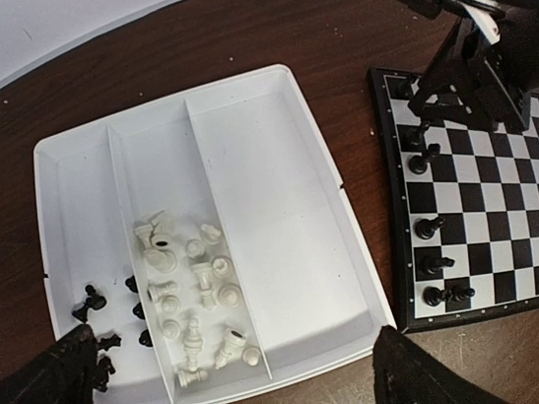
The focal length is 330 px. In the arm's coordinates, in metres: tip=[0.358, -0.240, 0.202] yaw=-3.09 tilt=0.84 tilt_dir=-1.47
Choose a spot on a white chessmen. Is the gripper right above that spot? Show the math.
White chessmen: pixel (235, 340)
Going straight down, the gripper lands at: (245, 326)
Offset right in the image ≈ -0.008 m
Offset up in the image ≈ -0.012 m
Image right, in the arm's axes = (cos(yaw), sin(yaw)) = (cos(-3.09), sin(-3.09)) = (-0.999, -0.052)
Image up, in the arm's axes = (-sin(yaw), cos(yaw)) = (0.052, -0.999)
Move = offset right × image right + offset up × image up = -0.008 × (-0.999, -0.052) + (-0.012) × (0.052, -0.999) = (0.007, 0.012) m
New position = tip + move = (0.358, -0.240) + (0.007, 0.012) = (0.365, -0.228) m
Length of the move = √(0.007² + 0.012²) = 0.014 m
Lined up (within 0.02 m)? 0.014 < 0.02, so yes
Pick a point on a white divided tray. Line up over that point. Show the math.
White divided tray: pixel (229, 155)
Going straight down, the gripper lands at: (245, 326)
Offset right in the image ≈ -0.016 m
Offset up in the image ≈ 0.159 m
Image right, in the arm's axes = (cos(yaw), sin(yaw)) = (cos(-3.09), sin(-3.09)) = (-0.999, -0.052)
Image up, in the arm's axes = (-sin(yaw), cos(yaw)) = (0.052, -0.999)
Move = offset right × image right + offset up × image up = -0.016 × (-0.999, -0.052) + 0.159 × (0.052, -0.999) = (0.024, -0.158) m
New position = tip + move = (0.358, -0.240) + (0.024, -0.158) = (0.382, -0.398) m
Length of the move = √(0.024² + (-0.158)²) = 0.160 m
Lined up before moving (within 0.02 m)? 0.160 ≥ 0.02, so no
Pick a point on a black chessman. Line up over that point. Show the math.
Black chessman: pixel (419, 162)
Going straight down, the gripper lands at: (245, 326)
Offset right in the image ≈ 0.168 m
Offset up in the image ≈ 0.140 m
Image right, in the arm's axes = (cos(yaw), sin(yaw)) = (cos(-3.09), sin(-3.09)) = (-0.999, -0.052)
Image up, in the arm's axes = (-sin(yaw), cos(yaw)) = (0.052, -0.999)
Move = offset right × image right + offset up × image up = 0.168 × (-0.999, -0.052) + 0.140 × (0.052, -0.999) = (-0.161, -0.149) m
New position = tip + move = (0.358, -0.240) + (-0.161, -0.149) = (0.197, -0.389) m
Length of the move = √((-0.161)² + (-0.149)²) = 0.219 m
Lined up before moving (within 0.02 m)? 0.219 ≥ 0.02, so no
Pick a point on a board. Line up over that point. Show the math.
Board: pixel (481, 182)
Going straight down, the gripper lands at: (245, 326)
Offset right in the image ≈ 0.251 m
Offset up in the image ≈ 0.121 m
Image right, in the arm's axes = (cos(yaw), sin(yaw)) = (cos(-3.09), sin(-3.09)) = (-0.999, -0.052)
Image up, in the arm's axes = (-sin(yaw), cos(yaw)) = (0.052, -0.999)
Move = offset right × image right + offset up × image up = 0.251 × (-0.999, -0.052) + 0.121 × (0.052, -0.999) = (-0.244, -0.134) m
New position = tip + move = (0.358, -0.240) + (-0.244, -0.134) = (0.114, -0.374) m
Length of the move = √((-0.244)² + (-0.134)²) = 0.278 m
Lined up before moving (within 0.02 m)? 0.278 ≥ 0.02, so no
